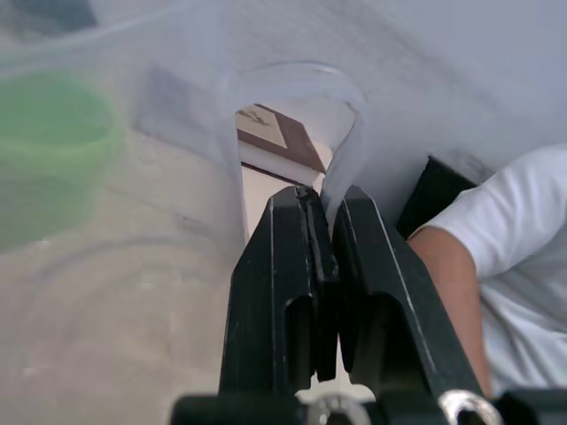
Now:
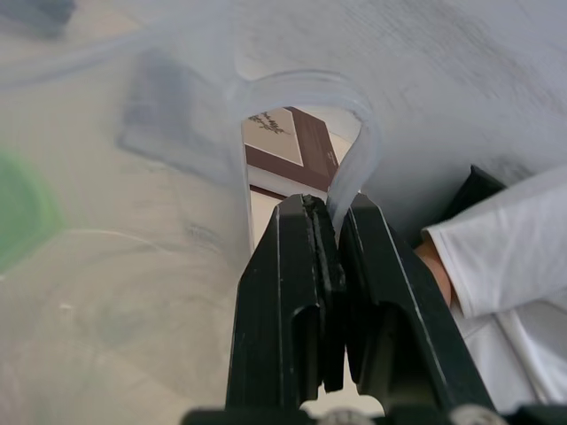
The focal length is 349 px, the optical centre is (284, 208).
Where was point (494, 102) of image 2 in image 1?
[441, 102]
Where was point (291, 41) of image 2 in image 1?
[267, 59]
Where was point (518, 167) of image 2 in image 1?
[470, 159]
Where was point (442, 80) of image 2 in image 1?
[396, 85]
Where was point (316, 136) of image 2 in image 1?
[296, 131]
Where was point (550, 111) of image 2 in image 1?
[487, 107]
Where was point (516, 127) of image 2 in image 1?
[463, 123]
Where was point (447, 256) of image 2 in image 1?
hidden
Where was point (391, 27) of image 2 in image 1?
[348, 44]
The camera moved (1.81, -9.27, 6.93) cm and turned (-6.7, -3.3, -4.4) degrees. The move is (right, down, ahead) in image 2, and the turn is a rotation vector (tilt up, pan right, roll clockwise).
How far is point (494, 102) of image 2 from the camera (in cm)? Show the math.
Match in image 1: (441, 102)
Lens distortion: small
Corrected for the turn = (441, 102) rotated by (6.7, 3.3, 4.4) degrees = (483, 66)
Shift in y = 66 - 102 = -36 px
Pixels from centre = 66 - 208 = -142 px
Depth = (focal length * move down - pixels from centre * move ahead) / shift = (349 * (-9.27) - (-142) * 6.93) / (-36) = (-3235.23 - (-984.06)) / (-36) = -2251.17 / (-36) = 62.5 cm
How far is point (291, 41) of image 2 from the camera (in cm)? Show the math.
Match in image 1: (267, 59)
Lens distortion: small
Corrected for the turn = (267, 59) rotated by (6.7, 3.3, 4.4) degrees = (300, 8)
Shift in y = 8 - 41 = -33 px
Pixels from centre = 8 - 208 = -200 px
Depth = (focal length * move down - pixels from centre * move ahead) / shift = (349 * (-9.27) - (-200) * 6.93) / (-33) = (-3235.23 - (-1386)) / (-33) = -1849.23 / (-33) = 56.0 cm
